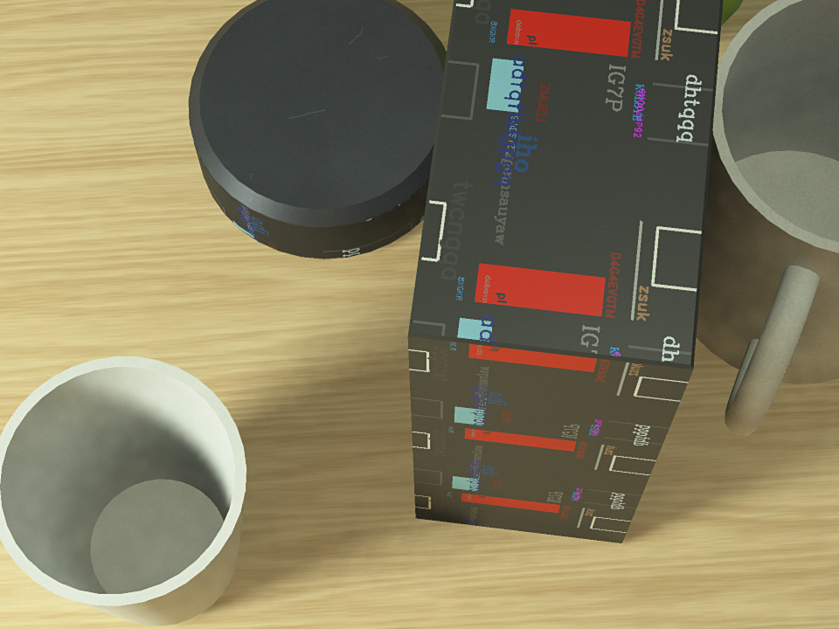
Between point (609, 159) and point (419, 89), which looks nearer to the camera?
point (609, 159)

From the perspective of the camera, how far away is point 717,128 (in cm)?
49.8

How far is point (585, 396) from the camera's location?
43.7 cm

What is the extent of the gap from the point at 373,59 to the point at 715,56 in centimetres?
17.3

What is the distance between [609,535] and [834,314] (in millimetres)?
96

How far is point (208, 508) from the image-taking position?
22.39 inches

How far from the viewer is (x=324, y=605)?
1.845ft

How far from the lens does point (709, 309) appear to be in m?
0.565

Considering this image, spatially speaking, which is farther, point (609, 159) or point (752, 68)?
point (752, 68)

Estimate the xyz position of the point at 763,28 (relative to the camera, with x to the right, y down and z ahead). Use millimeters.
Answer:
(95, -79, 513)

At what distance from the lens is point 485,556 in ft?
1.860

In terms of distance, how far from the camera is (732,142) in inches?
23.15

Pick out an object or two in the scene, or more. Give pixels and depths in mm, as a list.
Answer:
- cup (124, 489): 571 mm
- can (319, 122): 579 mm

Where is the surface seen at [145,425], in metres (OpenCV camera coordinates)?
(-0.079, 0.032, 0.536)

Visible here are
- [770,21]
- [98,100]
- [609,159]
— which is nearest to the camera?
[609,159]

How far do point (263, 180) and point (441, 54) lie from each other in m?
0.070

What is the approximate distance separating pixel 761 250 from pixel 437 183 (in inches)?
4.74

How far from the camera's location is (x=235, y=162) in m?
0.574
